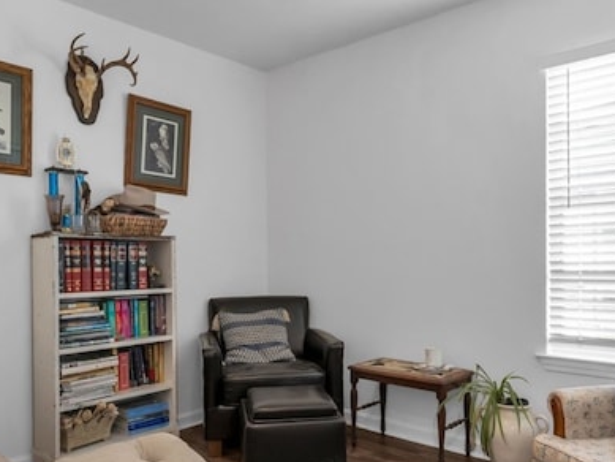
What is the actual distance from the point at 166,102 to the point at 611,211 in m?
2.87

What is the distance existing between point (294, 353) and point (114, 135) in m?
1.96

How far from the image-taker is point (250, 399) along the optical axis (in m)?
2.86

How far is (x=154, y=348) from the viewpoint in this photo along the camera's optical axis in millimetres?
3356

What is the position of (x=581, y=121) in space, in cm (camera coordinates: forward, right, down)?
(314, 150, -60)

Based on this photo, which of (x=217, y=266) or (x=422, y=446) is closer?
(x=422, y=446)

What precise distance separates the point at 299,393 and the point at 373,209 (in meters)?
1.52

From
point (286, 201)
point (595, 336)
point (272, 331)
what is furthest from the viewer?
point (286, 201)

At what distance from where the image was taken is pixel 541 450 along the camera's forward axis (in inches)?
90.4

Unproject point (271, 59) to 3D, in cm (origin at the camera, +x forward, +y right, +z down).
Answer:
(435, -30, -135)

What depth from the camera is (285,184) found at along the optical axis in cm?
445

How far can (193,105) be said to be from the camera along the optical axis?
13.3 feet

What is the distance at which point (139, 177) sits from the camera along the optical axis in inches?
144

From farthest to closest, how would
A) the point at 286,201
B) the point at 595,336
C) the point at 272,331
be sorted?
the point at 286,201
the point at 272,331
the point at 595,336

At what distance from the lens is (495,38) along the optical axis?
3427 millimetres

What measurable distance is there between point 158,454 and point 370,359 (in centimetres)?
293

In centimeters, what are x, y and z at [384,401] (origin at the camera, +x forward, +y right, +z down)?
(367, 52, 116)

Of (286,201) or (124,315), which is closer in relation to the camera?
(124,315)

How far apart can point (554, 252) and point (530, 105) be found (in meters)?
0.86

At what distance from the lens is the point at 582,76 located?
10.3ft

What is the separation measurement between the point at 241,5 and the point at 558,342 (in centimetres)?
275

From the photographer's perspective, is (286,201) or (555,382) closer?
(555,382)

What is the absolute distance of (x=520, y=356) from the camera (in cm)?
323
